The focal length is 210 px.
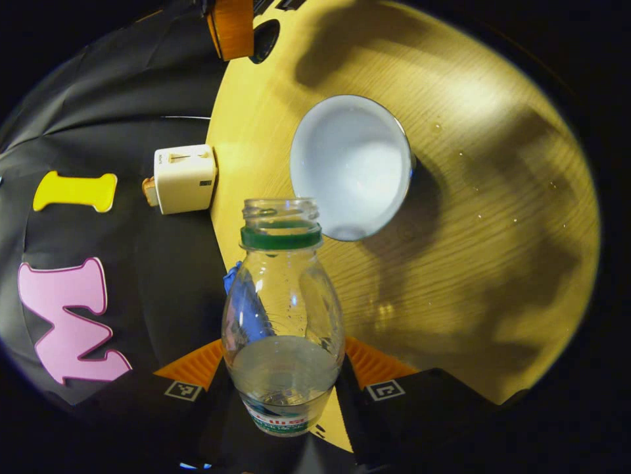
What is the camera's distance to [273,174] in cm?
24.2

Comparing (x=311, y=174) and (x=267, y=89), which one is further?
(x=267, y=89)

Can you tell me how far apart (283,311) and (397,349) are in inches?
4.88

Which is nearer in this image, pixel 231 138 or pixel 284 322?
pixel 284 322

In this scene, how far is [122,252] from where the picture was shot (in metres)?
0.348

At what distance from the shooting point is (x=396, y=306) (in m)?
0.137

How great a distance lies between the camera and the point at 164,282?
38.7cm

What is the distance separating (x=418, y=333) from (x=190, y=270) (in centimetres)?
50.2

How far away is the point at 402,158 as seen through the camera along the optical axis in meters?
0.070

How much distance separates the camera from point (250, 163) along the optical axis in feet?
0.955

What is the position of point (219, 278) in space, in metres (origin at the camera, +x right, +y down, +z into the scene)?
(-0.243, 0.122, 0.486)

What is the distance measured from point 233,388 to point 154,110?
80.6 cm

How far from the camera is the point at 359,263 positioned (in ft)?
0.530

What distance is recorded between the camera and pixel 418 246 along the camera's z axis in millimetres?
118

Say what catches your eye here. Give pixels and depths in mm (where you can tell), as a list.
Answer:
- table (476,217)
- open teacup (350,166): 102 mm
- water bottle (282,316)

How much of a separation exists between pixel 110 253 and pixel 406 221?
0.580 m

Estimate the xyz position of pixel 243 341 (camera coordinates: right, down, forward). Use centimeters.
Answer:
(-3.0, 5.2, 7.7)
